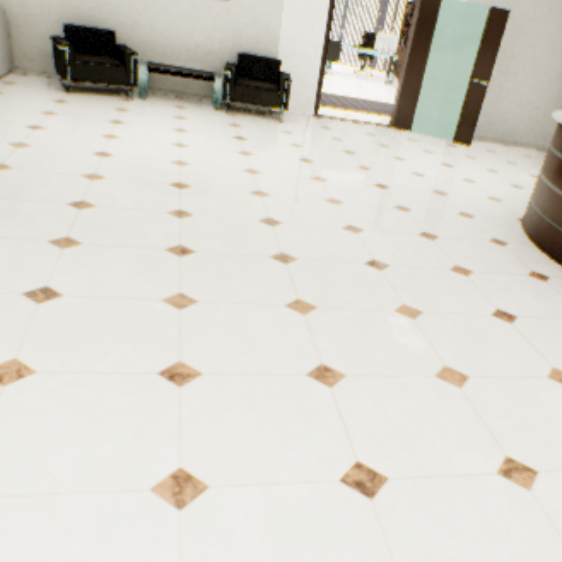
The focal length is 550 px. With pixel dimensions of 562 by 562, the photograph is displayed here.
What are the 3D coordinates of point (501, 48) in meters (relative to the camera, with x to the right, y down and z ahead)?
(3.90, -3.99, 9.83)

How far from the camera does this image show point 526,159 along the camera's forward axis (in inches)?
375

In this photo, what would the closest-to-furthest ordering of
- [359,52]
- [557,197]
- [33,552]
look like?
1. [33,552]
2. [557,197]
3. [359,52]

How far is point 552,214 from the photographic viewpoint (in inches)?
201

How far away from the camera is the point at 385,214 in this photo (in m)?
5.53

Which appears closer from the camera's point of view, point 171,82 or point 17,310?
point 17,310

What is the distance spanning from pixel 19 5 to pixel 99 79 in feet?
5.34

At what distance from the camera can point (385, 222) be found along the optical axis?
5.29 m

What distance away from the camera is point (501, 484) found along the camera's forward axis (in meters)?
2.26

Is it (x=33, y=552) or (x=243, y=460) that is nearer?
(x=33, y=552)

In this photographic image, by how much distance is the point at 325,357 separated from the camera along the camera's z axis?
3018mm

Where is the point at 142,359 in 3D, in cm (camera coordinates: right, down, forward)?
(-68, 41, 280)

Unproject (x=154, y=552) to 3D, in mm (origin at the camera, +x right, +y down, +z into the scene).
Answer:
(-424, 927, 1795)

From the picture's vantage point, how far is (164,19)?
9018mm

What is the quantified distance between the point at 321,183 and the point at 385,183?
35.1 inches

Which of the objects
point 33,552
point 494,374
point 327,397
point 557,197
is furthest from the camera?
point 557,197

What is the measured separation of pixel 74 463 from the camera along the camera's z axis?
83.6 inches

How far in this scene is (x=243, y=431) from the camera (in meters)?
2.39

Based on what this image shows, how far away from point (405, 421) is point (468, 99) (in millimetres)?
8256

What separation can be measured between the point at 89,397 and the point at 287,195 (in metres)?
3.53

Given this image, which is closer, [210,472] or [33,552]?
[33,552]

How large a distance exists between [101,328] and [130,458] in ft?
3.30

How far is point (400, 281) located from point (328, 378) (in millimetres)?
1515
